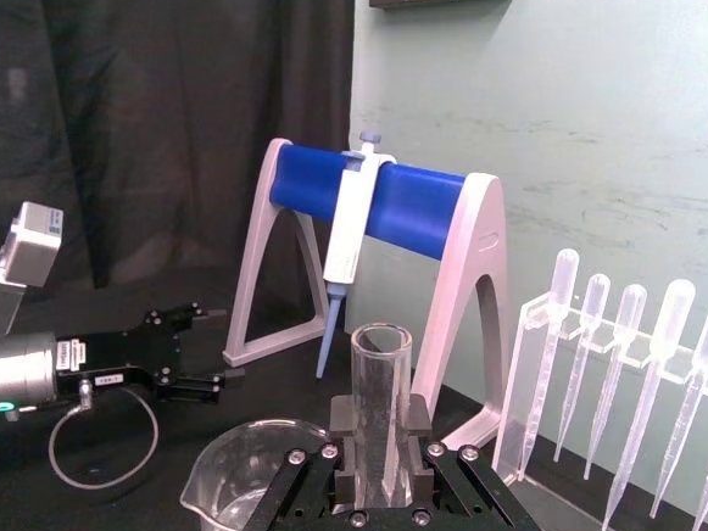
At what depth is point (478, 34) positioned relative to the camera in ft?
2.451

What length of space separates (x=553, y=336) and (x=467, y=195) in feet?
0.405

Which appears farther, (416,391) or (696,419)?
(696,419)

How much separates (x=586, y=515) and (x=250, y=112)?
2.532 feet

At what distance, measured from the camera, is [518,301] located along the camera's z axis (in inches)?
32.71

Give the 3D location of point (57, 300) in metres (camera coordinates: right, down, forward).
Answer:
(-0.474, 0.056, 0.752)

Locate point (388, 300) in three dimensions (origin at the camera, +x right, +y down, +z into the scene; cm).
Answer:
(7.3, 7.5, 104.2)

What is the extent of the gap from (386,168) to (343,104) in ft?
1.720

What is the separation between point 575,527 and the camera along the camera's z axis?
1.302ft

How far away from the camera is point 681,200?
0.618m

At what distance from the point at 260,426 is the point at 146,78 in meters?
0.641

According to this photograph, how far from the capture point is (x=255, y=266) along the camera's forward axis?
0.582 m

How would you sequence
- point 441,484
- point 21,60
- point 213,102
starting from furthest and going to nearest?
1. point 213,102
2. point 21,60
3. point 441,484

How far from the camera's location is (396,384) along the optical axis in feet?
0.451

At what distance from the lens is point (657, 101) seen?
0.607m

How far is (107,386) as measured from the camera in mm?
399

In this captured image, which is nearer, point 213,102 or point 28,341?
point 28,341

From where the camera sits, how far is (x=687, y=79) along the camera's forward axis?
57.9cm

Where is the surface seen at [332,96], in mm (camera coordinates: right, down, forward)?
(-41, -317, 893)

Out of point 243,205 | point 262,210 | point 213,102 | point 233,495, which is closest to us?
point 233,495

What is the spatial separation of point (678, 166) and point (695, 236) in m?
0.093

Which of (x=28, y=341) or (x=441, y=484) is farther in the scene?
(x=28, y=341)

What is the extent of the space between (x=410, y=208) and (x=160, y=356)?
252mm
